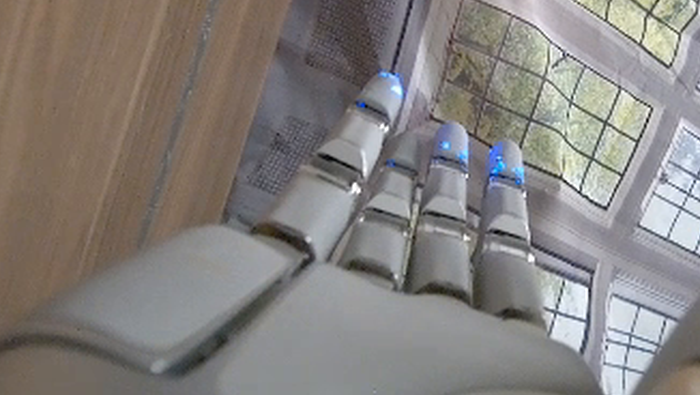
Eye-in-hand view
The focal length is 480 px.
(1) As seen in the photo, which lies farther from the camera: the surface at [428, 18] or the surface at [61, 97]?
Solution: the surface at [428, 18]
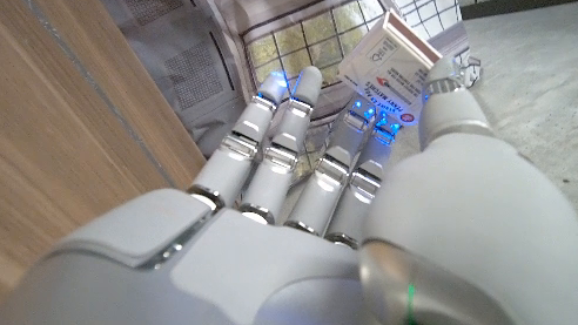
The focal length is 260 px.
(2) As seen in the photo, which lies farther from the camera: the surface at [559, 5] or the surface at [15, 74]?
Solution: the surface at [559, 5]
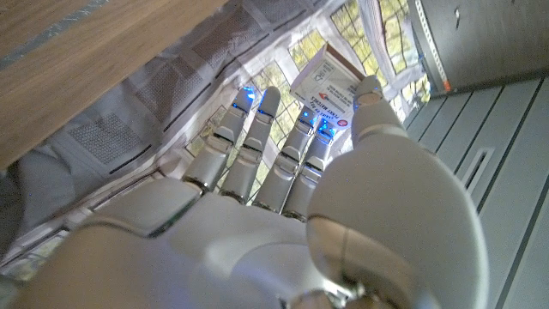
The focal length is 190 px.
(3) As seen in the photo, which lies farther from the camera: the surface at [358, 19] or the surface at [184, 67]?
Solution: the surface at [358, 19]
